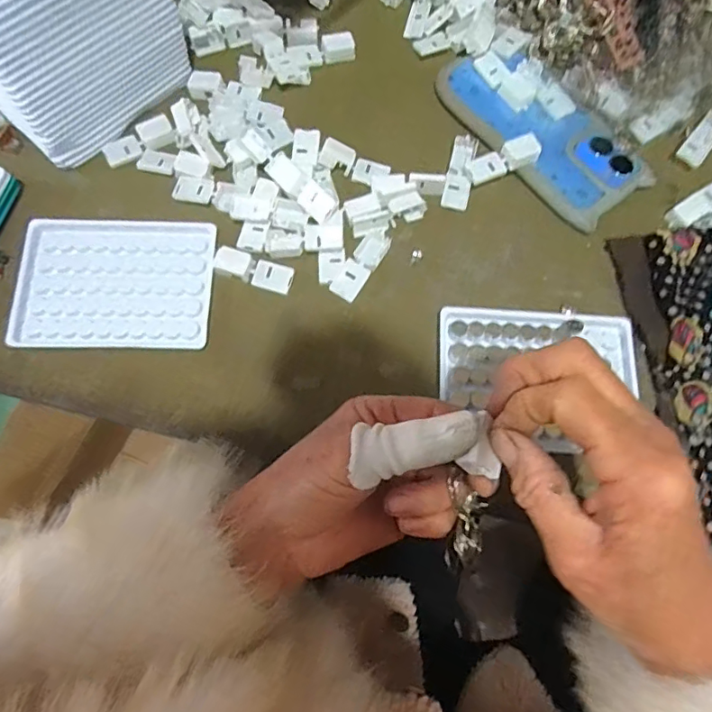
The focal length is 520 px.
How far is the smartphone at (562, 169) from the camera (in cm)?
40.5
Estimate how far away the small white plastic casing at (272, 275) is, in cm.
36.8
